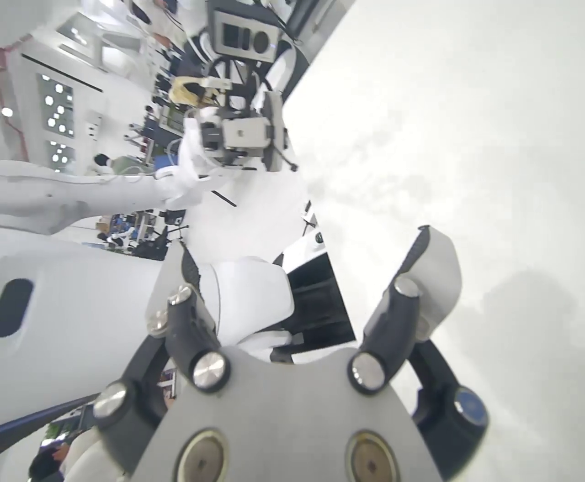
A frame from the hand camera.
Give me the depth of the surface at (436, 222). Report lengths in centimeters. around 24 cm
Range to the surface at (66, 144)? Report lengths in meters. around 3.50 m
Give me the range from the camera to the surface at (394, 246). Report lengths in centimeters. around 28 cm
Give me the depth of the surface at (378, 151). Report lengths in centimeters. around 32 cm
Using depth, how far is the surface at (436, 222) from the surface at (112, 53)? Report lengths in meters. around 5.56 m
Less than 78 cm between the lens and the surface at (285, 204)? no
